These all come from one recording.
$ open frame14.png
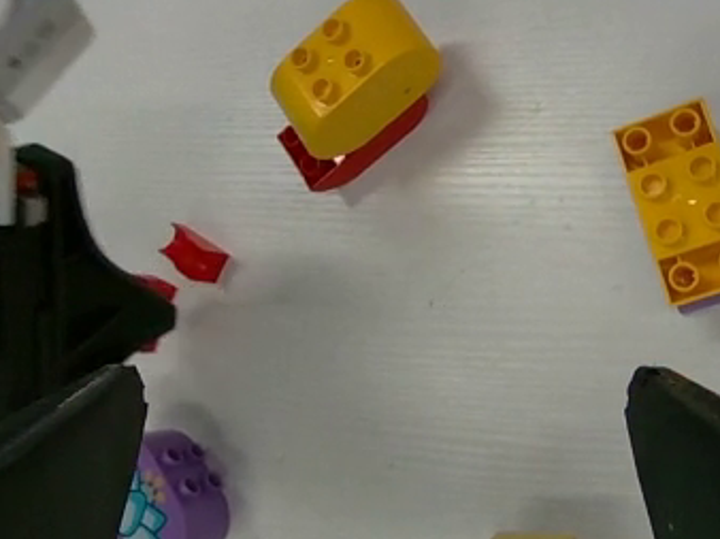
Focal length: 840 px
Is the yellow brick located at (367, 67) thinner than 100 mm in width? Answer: Yes
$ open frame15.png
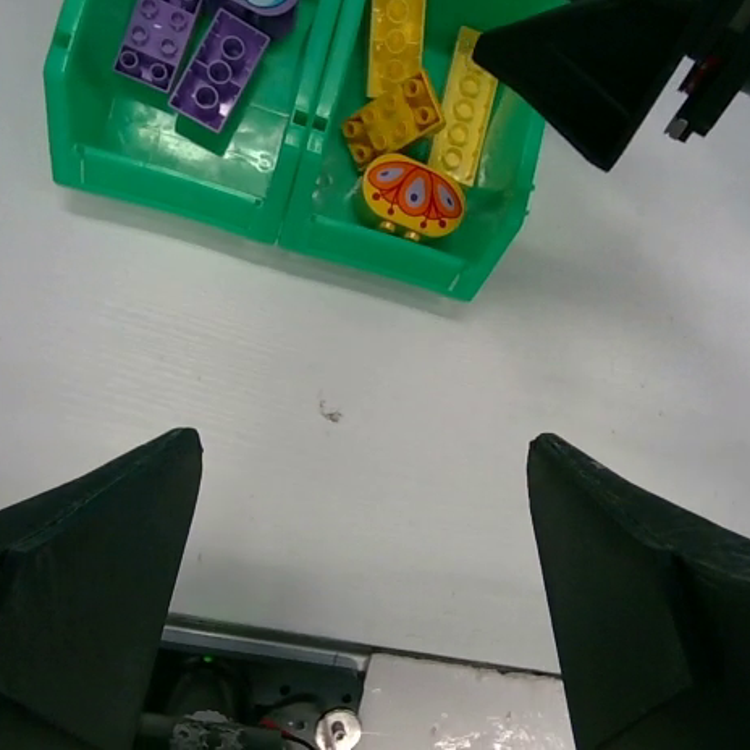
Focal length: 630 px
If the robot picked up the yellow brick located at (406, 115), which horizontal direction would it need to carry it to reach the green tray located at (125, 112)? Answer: left
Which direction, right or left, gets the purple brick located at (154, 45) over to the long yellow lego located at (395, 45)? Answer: right
